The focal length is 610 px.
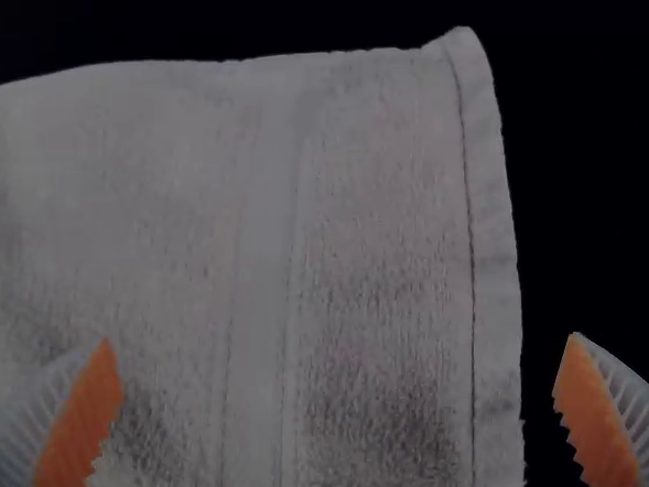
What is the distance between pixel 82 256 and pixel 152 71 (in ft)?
0.281

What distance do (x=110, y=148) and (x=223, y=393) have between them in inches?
4.38

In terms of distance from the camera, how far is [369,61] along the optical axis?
22.0 cm

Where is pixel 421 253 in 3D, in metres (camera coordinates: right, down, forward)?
(0.029, 0.003, 0.182)

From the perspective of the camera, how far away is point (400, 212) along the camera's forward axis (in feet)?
0.622

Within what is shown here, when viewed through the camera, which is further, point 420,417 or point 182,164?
point 182,164

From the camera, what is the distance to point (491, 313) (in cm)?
16.9

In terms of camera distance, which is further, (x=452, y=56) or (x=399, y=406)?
(x=452, y=56)

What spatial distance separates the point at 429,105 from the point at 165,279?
10.7cm

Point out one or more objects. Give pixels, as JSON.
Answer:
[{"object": "flat woven band", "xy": [260, 313]}]

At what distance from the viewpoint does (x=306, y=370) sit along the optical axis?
17.3 centimetres

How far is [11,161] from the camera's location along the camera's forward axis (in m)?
0.237

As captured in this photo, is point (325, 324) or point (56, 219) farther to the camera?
point (56, 219)

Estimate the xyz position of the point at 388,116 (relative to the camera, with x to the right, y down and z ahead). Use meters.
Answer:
(0.022, -0.044, 0.206)

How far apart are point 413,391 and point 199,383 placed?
6.3 centimetres

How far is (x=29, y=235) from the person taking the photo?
21.4 cm

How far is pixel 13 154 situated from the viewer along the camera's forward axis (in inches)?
9.38

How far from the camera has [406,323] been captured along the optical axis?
6.82 inches
